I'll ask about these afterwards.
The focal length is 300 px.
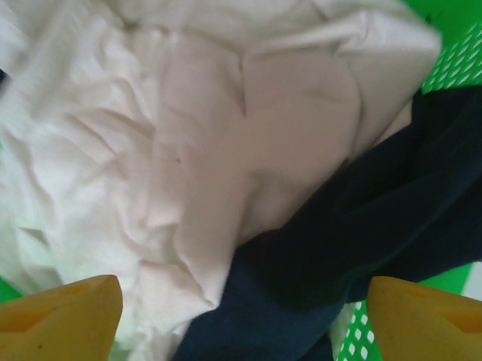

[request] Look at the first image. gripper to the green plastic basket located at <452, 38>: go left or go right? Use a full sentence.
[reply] To bring the tool in line with the green plastic basket located at <452, 38>, nudge it right.
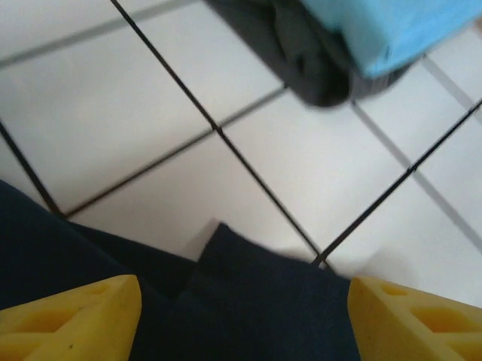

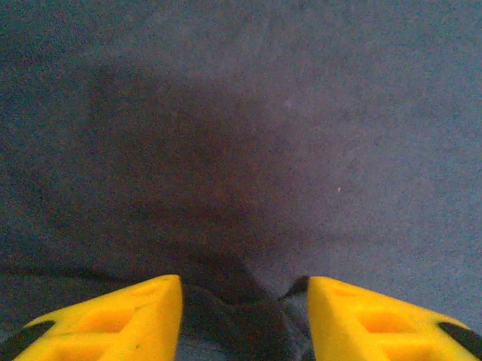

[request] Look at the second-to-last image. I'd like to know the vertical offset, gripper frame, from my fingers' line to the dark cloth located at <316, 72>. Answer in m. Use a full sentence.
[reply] According to the wrist camera, the dark cloth located at <316, 72> sits relative to the claw's center line at 0.050 m up.
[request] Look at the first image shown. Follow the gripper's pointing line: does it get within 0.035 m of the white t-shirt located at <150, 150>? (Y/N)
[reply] N
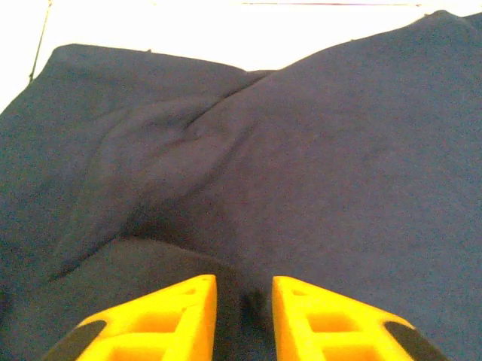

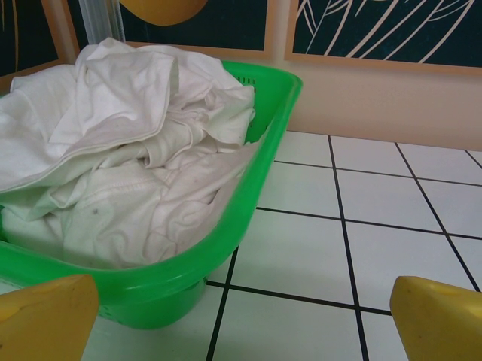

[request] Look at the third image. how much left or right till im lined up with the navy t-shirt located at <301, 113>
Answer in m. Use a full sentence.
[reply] The arm's lateral step to align the jaws with the navy t-shirt located at <301, 113> is 0.025 m right.
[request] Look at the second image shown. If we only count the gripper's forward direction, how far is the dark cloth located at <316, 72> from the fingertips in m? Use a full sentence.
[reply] The gripper's remaining advance to be level with the dark cloth located at <316, 72> is 0.139 m.
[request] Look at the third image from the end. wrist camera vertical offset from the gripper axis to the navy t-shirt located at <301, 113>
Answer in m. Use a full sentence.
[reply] For the arm to point straight at the navy t-shirt located at <301, 113>, its up/down shift in the gripper's own frame is 0.042 m up.
